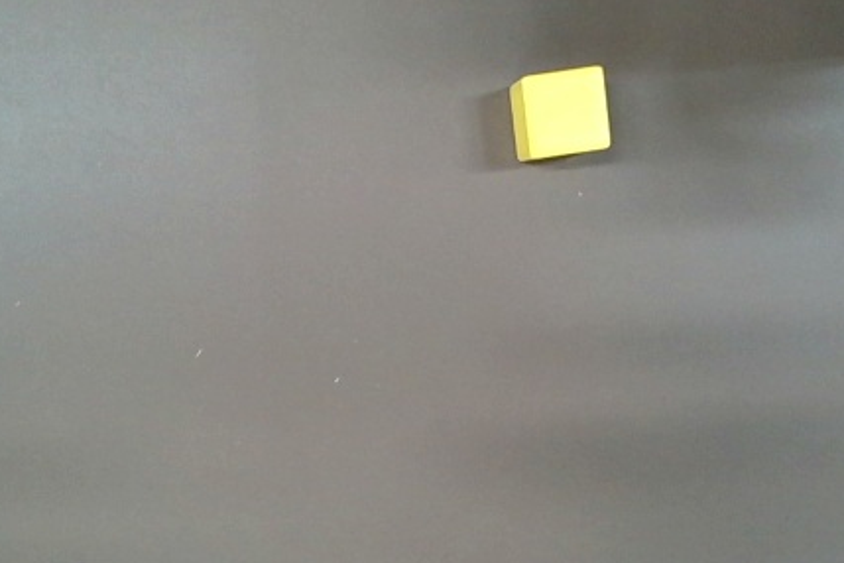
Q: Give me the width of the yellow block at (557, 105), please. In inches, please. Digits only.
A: 2.2
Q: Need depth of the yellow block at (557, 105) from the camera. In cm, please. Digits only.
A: 45.9
